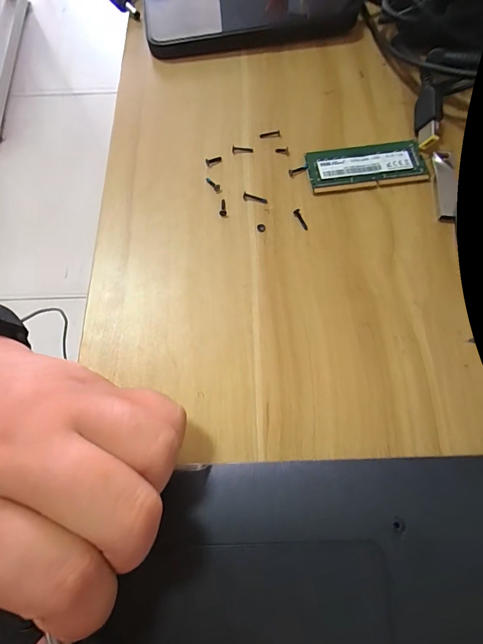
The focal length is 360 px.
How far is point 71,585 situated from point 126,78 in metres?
0.29

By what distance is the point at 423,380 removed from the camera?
17.1 centimetres

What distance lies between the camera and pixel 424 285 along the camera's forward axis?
7.30 inches

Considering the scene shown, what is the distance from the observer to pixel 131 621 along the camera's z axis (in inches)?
4.53

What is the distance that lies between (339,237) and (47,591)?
0.623 feet

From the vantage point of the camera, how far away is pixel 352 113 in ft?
0.75

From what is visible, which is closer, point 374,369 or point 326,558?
point 326,558

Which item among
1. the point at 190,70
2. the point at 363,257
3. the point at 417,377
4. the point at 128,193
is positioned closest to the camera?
the point at 417,377

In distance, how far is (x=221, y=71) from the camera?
0.25 m

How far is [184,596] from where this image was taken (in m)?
0.12

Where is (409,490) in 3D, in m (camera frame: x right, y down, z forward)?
(0.063, 0.063, 0.133)

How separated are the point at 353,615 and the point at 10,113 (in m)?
1.67

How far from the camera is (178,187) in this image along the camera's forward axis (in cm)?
21.3

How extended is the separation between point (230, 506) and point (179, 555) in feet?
0.08

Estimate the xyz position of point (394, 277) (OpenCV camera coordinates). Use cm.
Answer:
(8.1, -2.3, 18.8)

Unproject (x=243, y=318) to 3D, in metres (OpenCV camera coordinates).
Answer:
(0.001, -0.002, 0.184)

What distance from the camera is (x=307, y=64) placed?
0.804 ft

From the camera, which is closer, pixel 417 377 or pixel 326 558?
pixel 326 558

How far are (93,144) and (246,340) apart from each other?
4.652 feet

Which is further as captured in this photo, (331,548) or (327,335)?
(327,335)

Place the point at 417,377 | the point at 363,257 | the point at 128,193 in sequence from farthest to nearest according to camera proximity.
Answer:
1. the point at 128,193
2. the point at 363,257
3. the point at 417,377

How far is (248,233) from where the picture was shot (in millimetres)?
200

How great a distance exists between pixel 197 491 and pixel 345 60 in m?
0.28
